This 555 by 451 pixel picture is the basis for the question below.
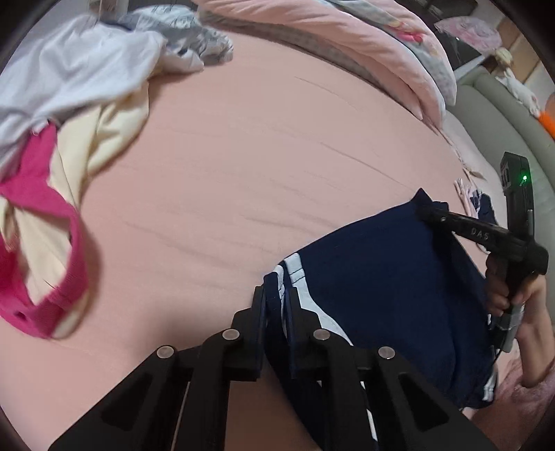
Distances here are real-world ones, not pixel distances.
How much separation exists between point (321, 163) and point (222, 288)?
14.4 centimetres

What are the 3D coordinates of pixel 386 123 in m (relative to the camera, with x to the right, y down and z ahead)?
(0.213, -0.213, 0.324)

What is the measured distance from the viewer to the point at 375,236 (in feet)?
0.533

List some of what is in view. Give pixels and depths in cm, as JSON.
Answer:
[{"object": "pink bed sheet", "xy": [243, 156], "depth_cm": 16.2}]

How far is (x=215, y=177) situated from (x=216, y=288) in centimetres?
7.9

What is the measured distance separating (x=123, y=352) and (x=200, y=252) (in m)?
0.074

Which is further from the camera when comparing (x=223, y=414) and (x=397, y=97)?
(x=397, y=97)

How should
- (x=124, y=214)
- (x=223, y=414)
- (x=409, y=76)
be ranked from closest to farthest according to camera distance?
1. (x=223, y=414)
2. (x=124, y=214)
3. (x=409, y=76)

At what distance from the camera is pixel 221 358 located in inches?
2.35

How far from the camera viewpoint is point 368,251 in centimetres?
15.2

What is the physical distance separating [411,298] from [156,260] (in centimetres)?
19.2

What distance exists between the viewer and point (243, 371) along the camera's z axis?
0.061 meters

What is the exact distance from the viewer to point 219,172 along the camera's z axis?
5.80 inches

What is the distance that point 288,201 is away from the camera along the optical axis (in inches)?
6.13

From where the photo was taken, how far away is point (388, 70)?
0.398 m

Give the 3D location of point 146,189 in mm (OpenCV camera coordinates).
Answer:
(-85, -31, 122)

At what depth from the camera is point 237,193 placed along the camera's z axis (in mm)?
144

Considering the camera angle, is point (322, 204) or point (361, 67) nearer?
point (322, 204)
